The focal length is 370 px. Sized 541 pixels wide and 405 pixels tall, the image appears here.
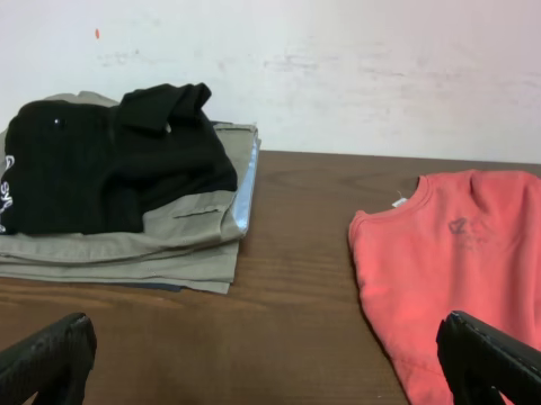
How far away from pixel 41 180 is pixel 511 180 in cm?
58.0

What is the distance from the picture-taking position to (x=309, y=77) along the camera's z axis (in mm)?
545

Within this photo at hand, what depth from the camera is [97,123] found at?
0.364 metres

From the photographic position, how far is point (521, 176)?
0.524 m

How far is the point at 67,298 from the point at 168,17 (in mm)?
380

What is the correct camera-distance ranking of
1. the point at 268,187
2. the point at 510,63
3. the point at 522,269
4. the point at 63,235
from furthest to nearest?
the point at 510,63 → the point at 268,187 → the point at 522,269 → the point at 63,235

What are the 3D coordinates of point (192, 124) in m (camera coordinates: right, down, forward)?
(-0.086, -0.086, 0.401)

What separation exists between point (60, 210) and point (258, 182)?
0.851ft

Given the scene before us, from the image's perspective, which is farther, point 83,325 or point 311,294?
point 311,294

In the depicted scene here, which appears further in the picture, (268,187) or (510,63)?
(510,63)

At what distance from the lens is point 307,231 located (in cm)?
42.2

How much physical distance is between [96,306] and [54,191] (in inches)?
4.23

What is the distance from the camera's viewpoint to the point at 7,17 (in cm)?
47.9

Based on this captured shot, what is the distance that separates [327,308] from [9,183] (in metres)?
0.304

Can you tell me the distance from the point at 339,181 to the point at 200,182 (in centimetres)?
24.3

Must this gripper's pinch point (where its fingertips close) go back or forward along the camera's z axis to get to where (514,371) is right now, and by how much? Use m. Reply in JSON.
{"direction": "back", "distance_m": 0.027}

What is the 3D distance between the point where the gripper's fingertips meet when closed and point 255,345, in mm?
206

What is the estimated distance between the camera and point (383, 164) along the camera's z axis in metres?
0.597

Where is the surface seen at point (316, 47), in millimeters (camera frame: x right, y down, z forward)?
(65, -222, 524)

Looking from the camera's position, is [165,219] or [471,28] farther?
[471,28]

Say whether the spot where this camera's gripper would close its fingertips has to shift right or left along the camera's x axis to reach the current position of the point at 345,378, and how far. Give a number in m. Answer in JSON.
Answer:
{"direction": "right", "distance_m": 0.056}

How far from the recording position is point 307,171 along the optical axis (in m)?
0.555

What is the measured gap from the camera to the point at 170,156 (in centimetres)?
34.7

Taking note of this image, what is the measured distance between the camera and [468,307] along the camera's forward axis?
1.086 ft

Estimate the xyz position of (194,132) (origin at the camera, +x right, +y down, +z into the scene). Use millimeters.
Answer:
(-82, -76, 393)

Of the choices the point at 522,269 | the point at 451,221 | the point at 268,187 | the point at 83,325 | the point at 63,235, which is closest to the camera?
the point at 83,325

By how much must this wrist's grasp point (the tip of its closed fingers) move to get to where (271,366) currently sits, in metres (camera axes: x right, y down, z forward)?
(0.002, 0.088, 0.176)
